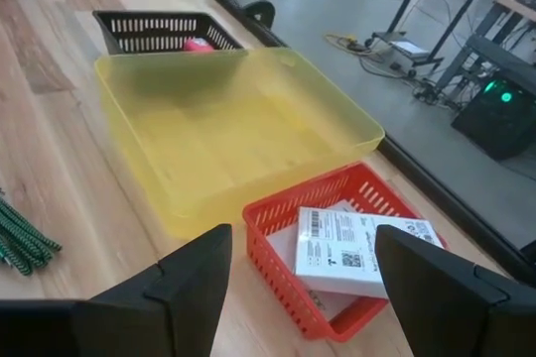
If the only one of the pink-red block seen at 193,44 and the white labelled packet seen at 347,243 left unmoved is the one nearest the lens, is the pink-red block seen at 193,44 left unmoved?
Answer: No.
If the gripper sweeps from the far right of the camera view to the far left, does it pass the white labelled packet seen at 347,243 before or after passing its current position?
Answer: Before.
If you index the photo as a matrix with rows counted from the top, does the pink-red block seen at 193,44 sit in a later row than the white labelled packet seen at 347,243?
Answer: No.
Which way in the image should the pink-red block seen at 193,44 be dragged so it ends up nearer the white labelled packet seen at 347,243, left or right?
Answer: Right.
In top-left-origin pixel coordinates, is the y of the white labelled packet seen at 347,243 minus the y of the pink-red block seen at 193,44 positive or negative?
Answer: Positive.
